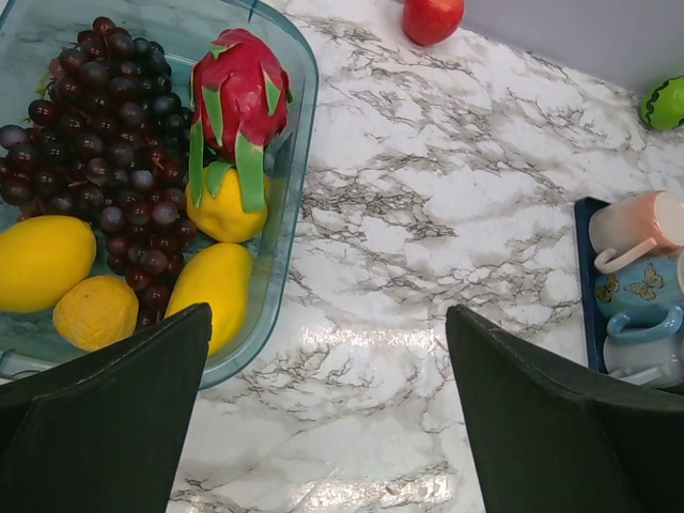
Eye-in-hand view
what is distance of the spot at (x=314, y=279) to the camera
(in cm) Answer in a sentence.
Seen from the camera, the spot at (x=314, y=279) lies at a depth of 44.2 centimetres.

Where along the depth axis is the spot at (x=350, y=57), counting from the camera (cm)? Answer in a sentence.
From the viewpoint of this photo, the spot at (x=350, y=57) is 52.9 centimetres away.

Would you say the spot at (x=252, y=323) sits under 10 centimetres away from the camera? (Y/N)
N

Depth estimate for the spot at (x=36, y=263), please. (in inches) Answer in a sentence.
The spot at (x=36, y=263) appears at a camera distance of 12.0 inches.

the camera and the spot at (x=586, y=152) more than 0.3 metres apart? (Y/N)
Y

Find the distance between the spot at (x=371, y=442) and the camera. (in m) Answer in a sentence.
Seen from the camera, the spot at (x=371, y=442) lies at a depth of 0.422 metres.

